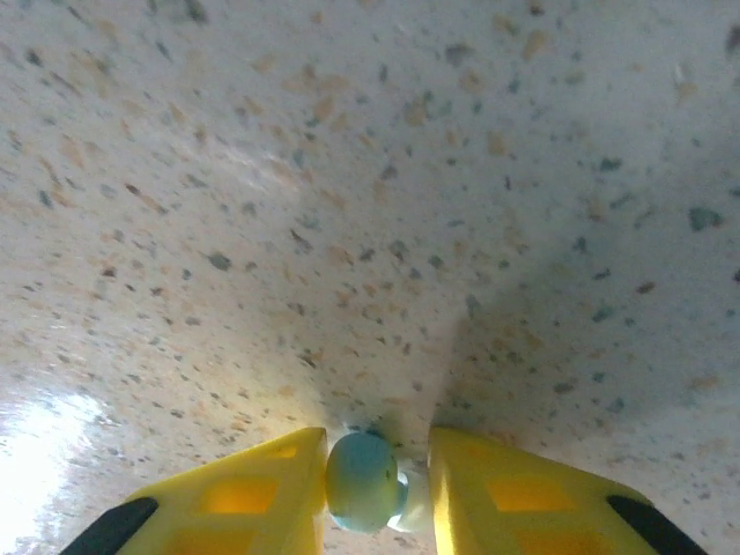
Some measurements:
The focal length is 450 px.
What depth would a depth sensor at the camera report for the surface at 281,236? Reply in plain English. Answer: Maybe 7.1 cm.
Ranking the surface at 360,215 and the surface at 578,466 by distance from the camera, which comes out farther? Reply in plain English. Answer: It would be the surface at 578,466.
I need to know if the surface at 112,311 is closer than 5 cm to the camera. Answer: No
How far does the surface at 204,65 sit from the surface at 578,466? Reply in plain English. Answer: 9.5 cm or so.
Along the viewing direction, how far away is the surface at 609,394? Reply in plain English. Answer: Roughly 7.7 cm from the viewpoint.
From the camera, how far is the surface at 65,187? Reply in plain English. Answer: The camera is 7.3 cm from the surface at 65,187.
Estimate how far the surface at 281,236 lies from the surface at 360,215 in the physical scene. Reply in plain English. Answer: Roughly 1.3 cm in a straight line.
